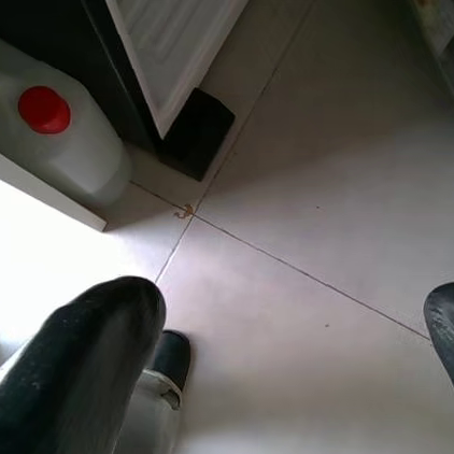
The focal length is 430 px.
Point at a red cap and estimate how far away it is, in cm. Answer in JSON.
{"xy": [44, 109], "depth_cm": 40.2}
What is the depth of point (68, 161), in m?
0.458
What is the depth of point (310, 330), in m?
0.626
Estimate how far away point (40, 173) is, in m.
0.443
